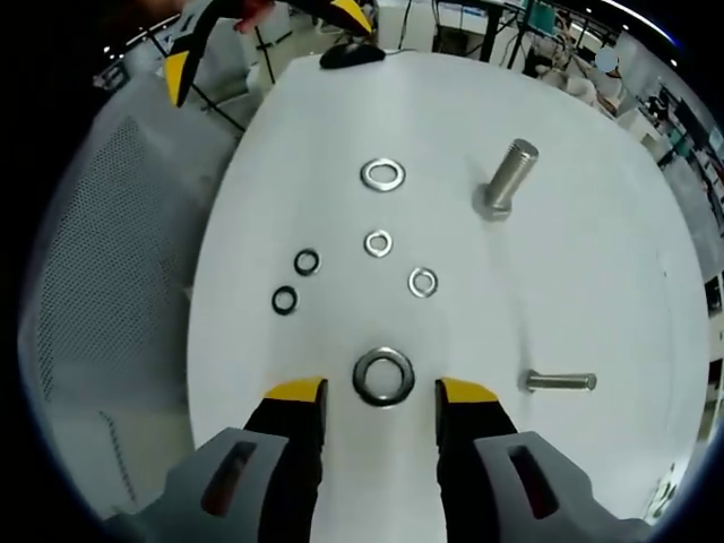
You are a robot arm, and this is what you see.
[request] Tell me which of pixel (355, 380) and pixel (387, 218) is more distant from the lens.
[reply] Pixel (387, 218)
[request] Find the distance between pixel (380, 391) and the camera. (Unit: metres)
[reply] 0.13m
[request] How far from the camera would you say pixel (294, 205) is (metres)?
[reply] 0.17m
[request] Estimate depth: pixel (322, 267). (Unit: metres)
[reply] 0.15m
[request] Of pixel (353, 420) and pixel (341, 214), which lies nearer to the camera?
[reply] Pixel (353, 420)
